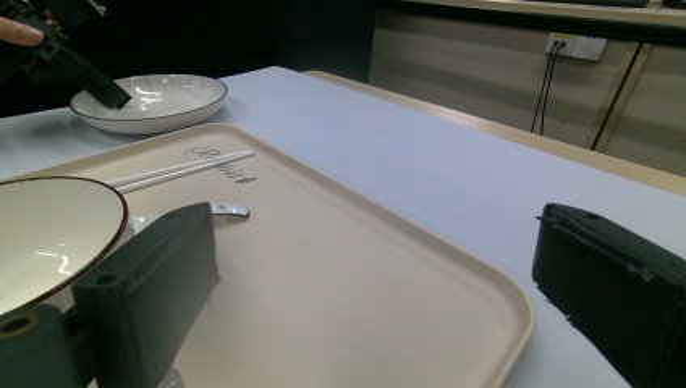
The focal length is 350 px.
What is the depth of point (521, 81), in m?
1.361
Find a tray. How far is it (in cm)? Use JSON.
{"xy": [353, 303], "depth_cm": 21.3}
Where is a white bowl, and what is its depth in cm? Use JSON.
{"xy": [175, 99], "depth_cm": 50.1}
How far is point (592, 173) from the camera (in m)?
0.356
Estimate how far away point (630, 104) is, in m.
1.181
